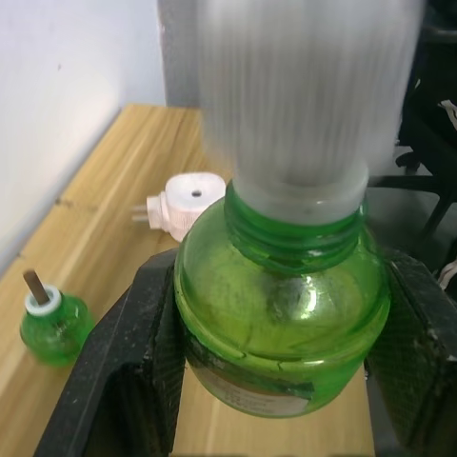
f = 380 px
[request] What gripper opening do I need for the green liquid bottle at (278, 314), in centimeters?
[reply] 4.0 centimeters.
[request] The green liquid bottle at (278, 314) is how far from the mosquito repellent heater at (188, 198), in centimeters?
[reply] 27.3 centimeters.
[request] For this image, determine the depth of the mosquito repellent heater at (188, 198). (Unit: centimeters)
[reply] 33.0 centimeters.
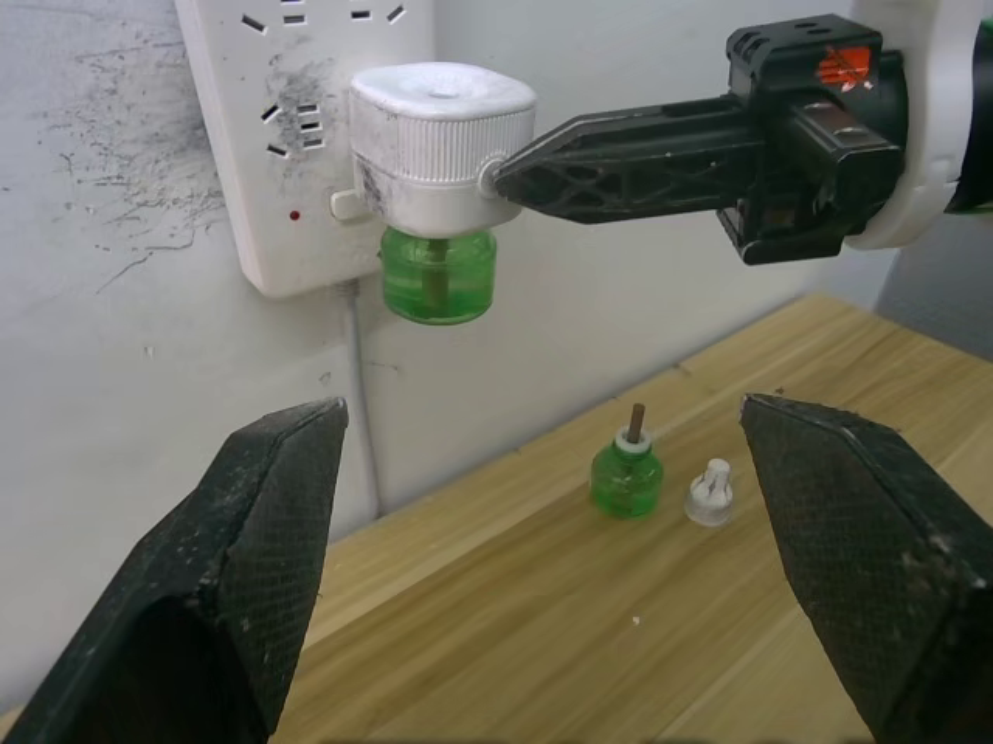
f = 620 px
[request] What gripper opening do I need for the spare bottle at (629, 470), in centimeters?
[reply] 4.1 centimeters.
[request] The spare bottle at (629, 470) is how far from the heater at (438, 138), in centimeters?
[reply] 25.3 centimeters.
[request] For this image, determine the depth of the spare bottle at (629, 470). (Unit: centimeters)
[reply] 36.9 centimeters.
